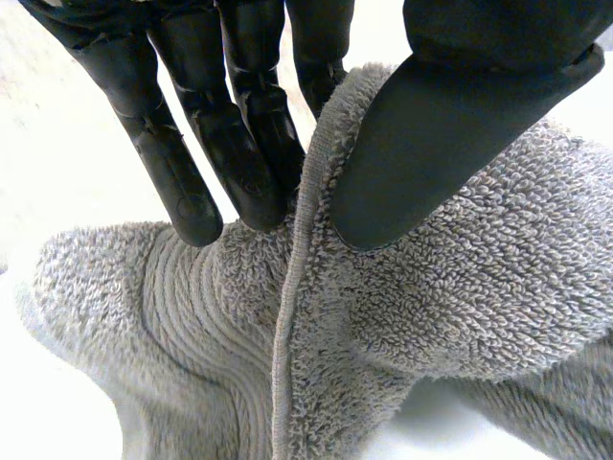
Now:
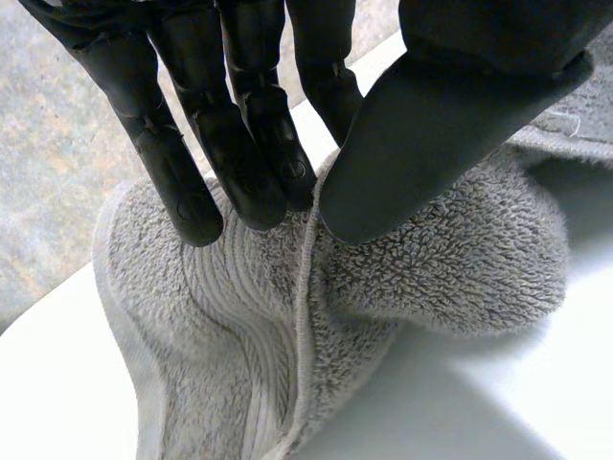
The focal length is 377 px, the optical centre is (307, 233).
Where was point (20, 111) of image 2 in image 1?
[80, 84]
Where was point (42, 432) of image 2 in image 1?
[29, 386]
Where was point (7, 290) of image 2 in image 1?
[11, 242]
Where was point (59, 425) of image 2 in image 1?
[48, 384]
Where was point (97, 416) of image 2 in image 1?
[88, 383]
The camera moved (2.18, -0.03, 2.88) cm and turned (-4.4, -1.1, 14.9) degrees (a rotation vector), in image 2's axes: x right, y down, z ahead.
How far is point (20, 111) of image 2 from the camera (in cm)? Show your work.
Same point in image 1: (80, 84)
Lens distortion: small
Corrected for the turn = (80, 84) rotated by (4.4, 1.1, -14.9) degrees = (49, 116)
Disparity in x = 49 - 20 = 29 px
Pixels from centre = 49 - 307 = -258 px
Depth = (focal length * move right - pixels from centre * move ahead) / disparity = (377 * 2.18 - (-258) * 2.88) / 29 = (821.86 - (-743.04)) / 29 = 1564.9 / 29 = 54.0 cm
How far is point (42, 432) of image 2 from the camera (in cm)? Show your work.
Same point in image 1: (29, 386)
Lens distortion: small
Corrected for the turn = (29, 386) rotated by (4.4, 1.1, -14.9) degrees = (92, 413)
Disparity in x = 92 - 42 = 50 px
Pixels from centre = 92 - 307 = -215 px
Depth = (focal length * move right - pixels from centre * move ahead) / disparity = (377 * 2.18 - (-215) * 2.88) / 50 = (821.86 - (-619.2)) / 50 = 1441.06 / 50 = 28.8 cm
